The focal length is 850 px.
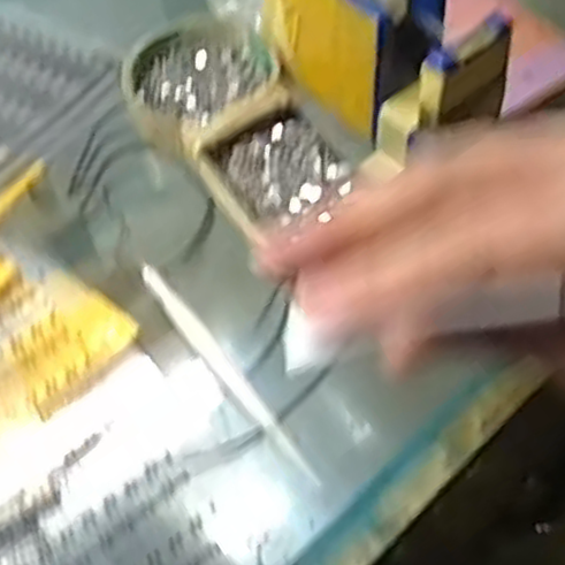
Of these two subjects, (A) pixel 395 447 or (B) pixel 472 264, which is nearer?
(B) pixel 472 264

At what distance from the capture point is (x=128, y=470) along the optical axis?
0.340 metres

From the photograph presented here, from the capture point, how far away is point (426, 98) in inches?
15.07

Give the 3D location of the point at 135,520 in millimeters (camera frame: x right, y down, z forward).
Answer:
(-58, 93, 331)

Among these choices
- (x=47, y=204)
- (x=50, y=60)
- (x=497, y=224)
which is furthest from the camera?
(x=47, y=204)

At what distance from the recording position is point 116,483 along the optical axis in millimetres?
338

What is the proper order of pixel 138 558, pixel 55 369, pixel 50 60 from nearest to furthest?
pixel 138 558 < pixel 55 369 < pixel 50 60

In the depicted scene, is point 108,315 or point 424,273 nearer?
point 424,273

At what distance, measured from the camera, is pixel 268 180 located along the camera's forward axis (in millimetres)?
424

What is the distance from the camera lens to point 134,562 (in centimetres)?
32.4

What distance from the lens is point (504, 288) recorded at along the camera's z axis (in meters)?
0.188

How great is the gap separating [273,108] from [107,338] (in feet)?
0.493

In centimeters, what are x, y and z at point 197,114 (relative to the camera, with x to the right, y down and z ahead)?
(-4.6, -9.0, 45.5)

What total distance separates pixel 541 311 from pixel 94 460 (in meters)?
0.215

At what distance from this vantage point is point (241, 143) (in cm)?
44.4

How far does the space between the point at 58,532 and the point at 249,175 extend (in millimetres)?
193

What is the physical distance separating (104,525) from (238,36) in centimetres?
28.3

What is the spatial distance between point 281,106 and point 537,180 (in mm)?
266

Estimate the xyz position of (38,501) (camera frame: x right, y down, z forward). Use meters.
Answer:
(-0.096, 0.086, 0.335)

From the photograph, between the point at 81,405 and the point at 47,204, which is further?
the point at 47,204

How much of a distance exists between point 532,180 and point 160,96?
12.11 inches

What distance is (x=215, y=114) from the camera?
0.456 metres

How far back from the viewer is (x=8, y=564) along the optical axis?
324 mm
